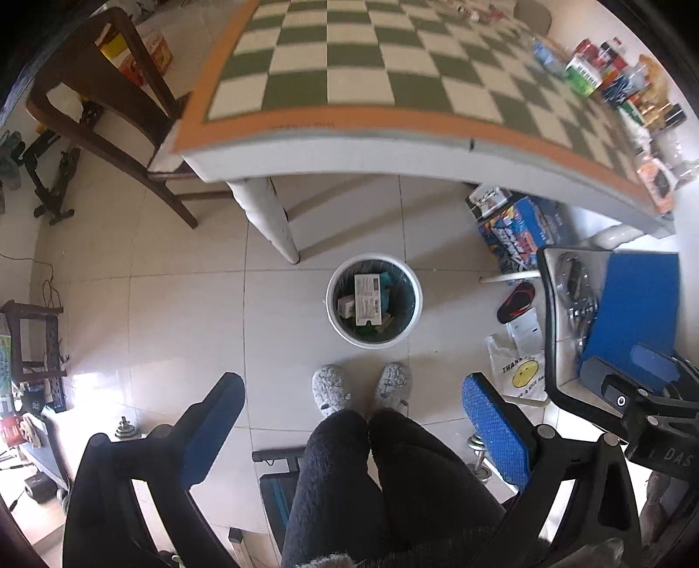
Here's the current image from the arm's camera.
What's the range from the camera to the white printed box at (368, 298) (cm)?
Its depth is about 74.0 centimetres.
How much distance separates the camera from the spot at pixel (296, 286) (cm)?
93.4 centimetres.
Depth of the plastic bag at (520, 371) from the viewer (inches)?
Around 33.4 inches.
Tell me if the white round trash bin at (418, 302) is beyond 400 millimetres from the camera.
Yes.
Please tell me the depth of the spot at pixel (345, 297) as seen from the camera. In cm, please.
I'd say 75.5 centimetres.
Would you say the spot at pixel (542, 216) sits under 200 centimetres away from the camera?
Yes.
